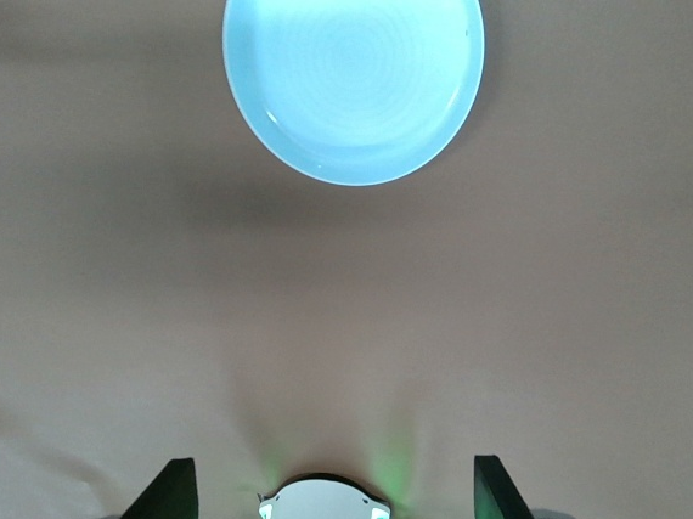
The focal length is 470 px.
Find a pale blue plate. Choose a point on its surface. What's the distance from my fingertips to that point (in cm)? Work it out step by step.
Where the fingertips would meet: at (335, 464), depth ≈ 16.4 cm
Pale blue plate: at (356, 90), depth ≈ 35.9 cm
Ahead = object depth - fingertip depth = 35.9 - 16.4 = 19.5 cm
Right of the fingertips ≈ 0.3 cm
Down from the fingertips ≈ -21.5 cm
Total distance = √(ahead² + right² + down²) = √(19.5² + 0.3² + (-21.5)²) = 29.0 cm
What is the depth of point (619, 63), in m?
0.337
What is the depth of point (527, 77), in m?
0.346
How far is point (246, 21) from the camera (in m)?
0.334
